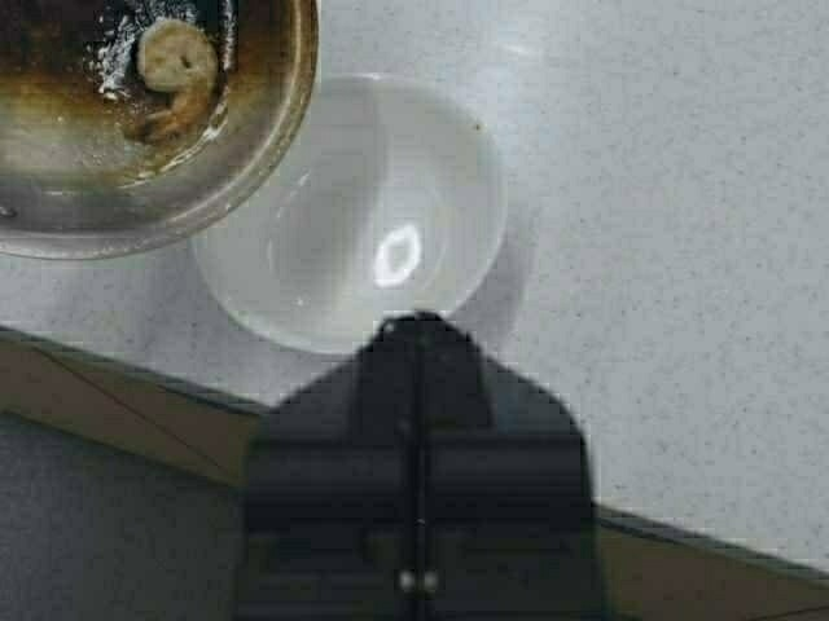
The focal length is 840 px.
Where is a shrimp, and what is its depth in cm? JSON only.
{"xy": [176, 54], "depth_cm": 34.4}
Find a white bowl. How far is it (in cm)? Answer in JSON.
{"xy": [378, 220], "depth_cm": 40.3}
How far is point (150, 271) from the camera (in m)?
0.41
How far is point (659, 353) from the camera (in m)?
0.37
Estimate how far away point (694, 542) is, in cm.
36.3
